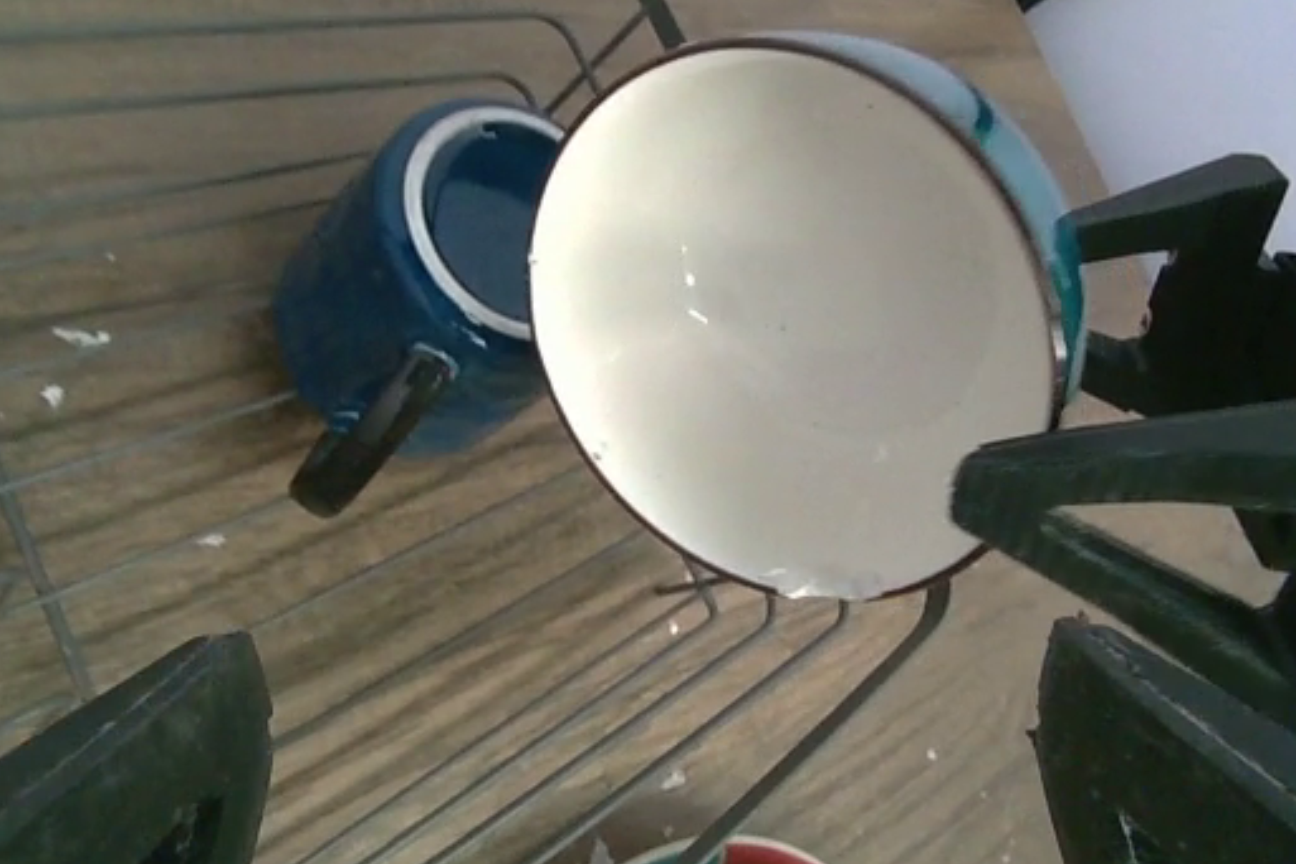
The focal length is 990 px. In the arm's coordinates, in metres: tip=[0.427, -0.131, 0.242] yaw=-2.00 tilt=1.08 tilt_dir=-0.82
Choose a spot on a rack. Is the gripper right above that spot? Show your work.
Rack: at (84, 183)
Going straight down, the gripper lands at: (155, 815)
Error right in the picture ≈ -0.063 m
Error up in the picture ≈ 0.179 m
Picture right, in the arm's axes = (cos(yaw), sin(yaw)) = (cos(-2.00), sin(-2.00)) = (-0.416, -0.909)
Picture up, in the arm's axes = (-sin(yaw), cos(yaw)) = (0.909, -0.416)
Move = error right * picture right + error up * picture up = -0.063 * (-0.416, -0.909) + 0.179 * (0.909, -0.416) = (0.189, -0.017) m
New position = tip + move = (0.427, -0.131) + (0.189, -0.017) = (0.616, -0.148) m
Distance to move = sqrt(0.189^2 + (-0.017)^2) = 0.190 m
Lined up (within 0.02 m)? 0.190 >= 0.02, so no
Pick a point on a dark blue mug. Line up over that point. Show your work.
Dark blue mug: at (402, 296)
Going straight down, the gripper lands at: (155, 815)
Error right in the picture ≈ 0.013 m
Error up in the picture ≈ 0.114 m
Picture right, in the arm's axes = (cos(yaw), sin(yaw)) = (cos(-2.00), sin(-2.00)) = (-0.416, -0.909)
Picture up, in the arm's axes = (-sin(yaw), cos(yaw)) = (0.909, -0.416)
Move = error right * picture right + error up * picture up = 0.013 * (-0.416, -0.909) + 0.114 * (0.909, -0.416) = (0.098, -0.059) m
New position = tip + move = (0.427, -0.131) + (0.098, -0.059) = (0.525, -0.190) m
Distance to move = sqrt(0.098^2 + (-0.059)^2) = 0.114 m
Lined up before moving (within 0.02 m)? 0.114 >= 0.02, so no
